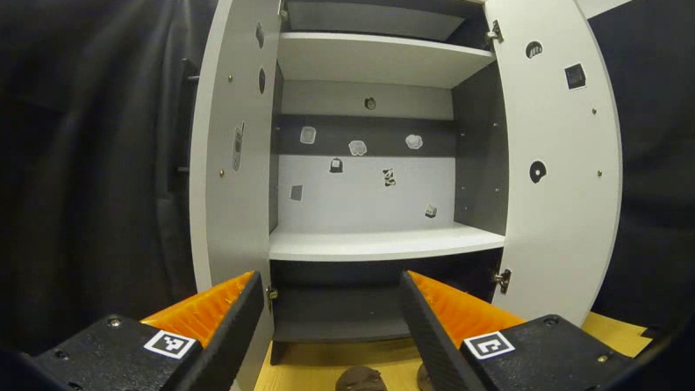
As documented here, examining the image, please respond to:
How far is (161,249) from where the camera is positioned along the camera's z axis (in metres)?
0.702

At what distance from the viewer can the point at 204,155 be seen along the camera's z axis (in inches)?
7.60

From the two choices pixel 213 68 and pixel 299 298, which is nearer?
pixel 213 68

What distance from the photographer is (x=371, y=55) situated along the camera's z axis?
540 millimetres

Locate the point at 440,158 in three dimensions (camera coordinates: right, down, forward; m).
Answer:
(0.260, -0.109, 0.741)

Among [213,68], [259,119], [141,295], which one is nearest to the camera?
[213,68]

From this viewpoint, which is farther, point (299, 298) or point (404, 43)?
point (299, 298)

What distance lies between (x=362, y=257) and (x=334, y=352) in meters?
0.300

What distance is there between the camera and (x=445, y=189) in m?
0.756

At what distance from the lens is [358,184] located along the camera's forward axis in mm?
738

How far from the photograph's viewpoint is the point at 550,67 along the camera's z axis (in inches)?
12.99

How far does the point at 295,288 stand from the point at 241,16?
674 mm

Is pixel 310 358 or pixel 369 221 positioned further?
pixel 369 221

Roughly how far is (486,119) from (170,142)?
2.857ft

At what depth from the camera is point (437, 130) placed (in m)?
0.729

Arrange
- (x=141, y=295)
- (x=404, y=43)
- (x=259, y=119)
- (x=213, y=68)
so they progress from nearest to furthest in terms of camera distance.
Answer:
1. (x=213, y=68)
2. (x=259, y=119)
3. (x=404, y=43)
4. (x=141, y=295)

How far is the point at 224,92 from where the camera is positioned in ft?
0.697

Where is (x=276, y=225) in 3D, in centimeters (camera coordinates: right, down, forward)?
(-18.8, 9.5, 73.5)

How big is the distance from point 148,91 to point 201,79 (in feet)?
2.211

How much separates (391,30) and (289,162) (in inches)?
20.22

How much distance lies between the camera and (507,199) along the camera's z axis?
50.6 cm

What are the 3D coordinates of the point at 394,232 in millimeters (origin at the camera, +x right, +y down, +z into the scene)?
(113, 103, 670)

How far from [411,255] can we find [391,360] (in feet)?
1.001
